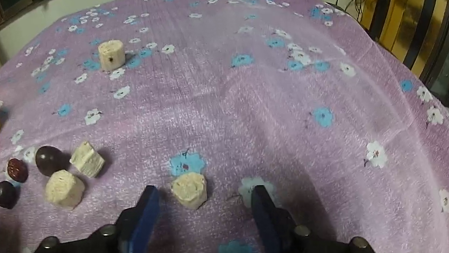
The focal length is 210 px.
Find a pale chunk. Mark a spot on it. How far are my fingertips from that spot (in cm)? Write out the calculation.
Where the fingertips would meet: at (205, 195), depth ≈ 12.9 cm
Pale chunk: at (189, 189), depth ≈ 11.3 cm
Forward = object depth − fingertip depth = 11.3 − 12.9 = -1.6 cm
Right of the fingertips ≈ -0.9 cm
Down from the fingertips ≈ -0.8 cm
Straight-line distance = √(forward² + right² + down²) = √((-1.6)² + (-0.9)² + (-0.8)²) = 2.0 cm
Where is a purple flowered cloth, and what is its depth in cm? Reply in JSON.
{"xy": [240, 91], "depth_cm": 16.5}
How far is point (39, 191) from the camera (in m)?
0.125
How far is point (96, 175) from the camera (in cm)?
13.3
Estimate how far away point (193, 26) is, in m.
0.274
